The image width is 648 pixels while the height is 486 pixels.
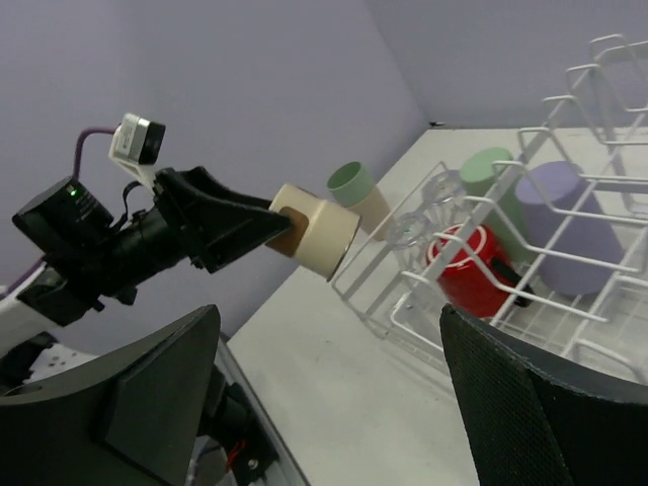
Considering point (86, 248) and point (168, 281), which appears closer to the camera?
point (86, 248)

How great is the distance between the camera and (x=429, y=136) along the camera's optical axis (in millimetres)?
950

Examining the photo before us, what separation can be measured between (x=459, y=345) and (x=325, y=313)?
24.07 inches

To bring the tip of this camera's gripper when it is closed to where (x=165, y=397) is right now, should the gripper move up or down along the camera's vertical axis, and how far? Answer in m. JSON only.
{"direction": "down", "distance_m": 0.019}

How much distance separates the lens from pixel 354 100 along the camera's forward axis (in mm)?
916

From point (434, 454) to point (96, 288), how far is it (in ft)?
1.312

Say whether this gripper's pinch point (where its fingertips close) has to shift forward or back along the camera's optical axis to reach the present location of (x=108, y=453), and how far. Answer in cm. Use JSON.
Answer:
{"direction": "back", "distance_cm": 7.5}

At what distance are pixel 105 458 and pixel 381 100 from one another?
0.975m

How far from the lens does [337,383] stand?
59.9 cm

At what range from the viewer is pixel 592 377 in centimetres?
7.5

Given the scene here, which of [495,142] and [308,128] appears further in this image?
[308,128]

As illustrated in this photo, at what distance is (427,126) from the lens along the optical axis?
3.389 feet

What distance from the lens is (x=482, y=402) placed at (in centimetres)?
10.6

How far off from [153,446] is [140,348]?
0.023 meters

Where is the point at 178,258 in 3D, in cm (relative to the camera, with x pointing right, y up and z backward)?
(-14.7, -0.9, -38.1)

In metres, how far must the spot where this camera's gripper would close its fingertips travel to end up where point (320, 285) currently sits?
0.652

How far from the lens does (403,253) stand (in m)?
0.528

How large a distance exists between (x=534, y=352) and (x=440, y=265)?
204 mm

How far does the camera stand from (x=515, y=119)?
80.3 cm

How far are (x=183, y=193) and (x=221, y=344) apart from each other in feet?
1.894

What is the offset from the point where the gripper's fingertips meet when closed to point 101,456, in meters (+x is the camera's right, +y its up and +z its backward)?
(-0.041, -0.020, 0.077)

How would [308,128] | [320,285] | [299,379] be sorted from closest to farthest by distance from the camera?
[299,379] → [320,285] → [308,128]

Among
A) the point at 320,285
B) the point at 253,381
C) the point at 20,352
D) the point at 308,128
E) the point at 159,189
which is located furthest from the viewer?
the point at 308,128

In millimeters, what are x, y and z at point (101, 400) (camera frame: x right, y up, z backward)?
(-42, -28, -72)

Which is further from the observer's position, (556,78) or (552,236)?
(556,78)

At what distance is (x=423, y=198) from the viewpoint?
55.8cm

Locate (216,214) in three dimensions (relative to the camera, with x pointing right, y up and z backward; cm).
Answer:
(-10.1, 3.1, -34.7)
